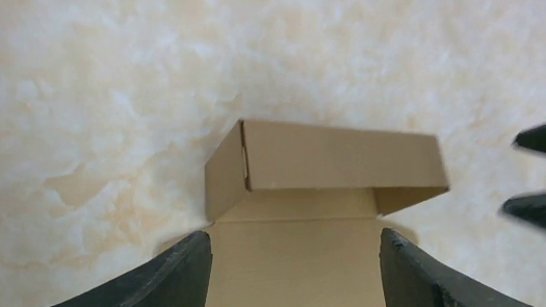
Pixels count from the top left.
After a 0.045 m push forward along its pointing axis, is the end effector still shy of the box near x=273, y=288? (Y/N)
Y.
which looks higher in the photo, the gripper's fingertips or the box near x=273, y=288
The gripper's fingertips.
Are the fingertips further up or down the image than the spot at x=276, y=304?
Up.
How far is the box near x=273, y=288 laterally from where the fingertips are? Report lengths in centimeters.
Left: 1.8 cm.
